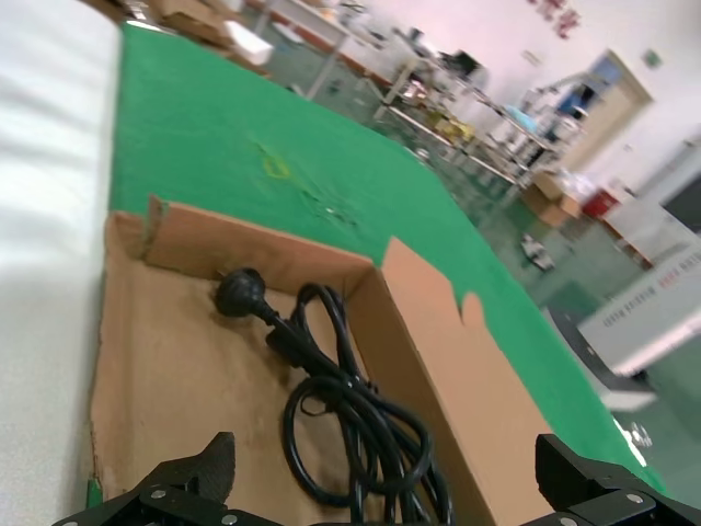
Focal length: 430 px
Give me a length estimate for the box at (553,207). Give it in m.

0.60

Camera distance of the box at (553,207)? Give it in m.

5.03

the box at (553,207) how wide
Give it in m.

0.38

